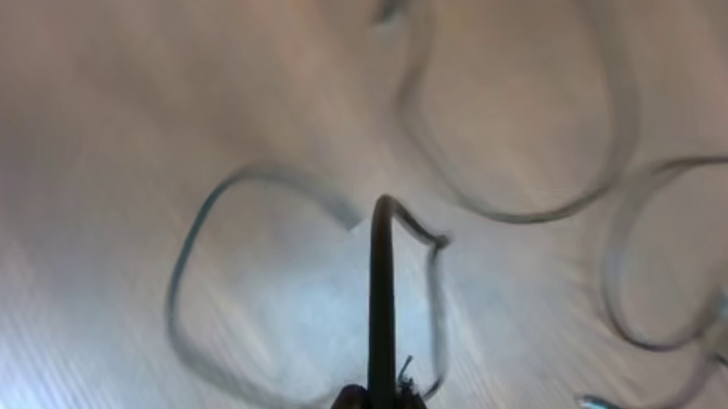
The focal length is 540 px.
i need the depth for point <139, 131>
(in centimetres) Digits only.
43.3
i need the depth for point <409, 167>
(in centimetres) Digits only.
47.1
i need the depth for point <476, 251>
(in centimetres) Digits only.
48.0
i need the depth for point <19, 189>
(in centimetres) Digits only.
41.6
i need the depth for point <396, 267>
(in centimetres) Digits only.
46.5
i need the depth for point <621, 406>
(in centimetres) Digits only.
50.2
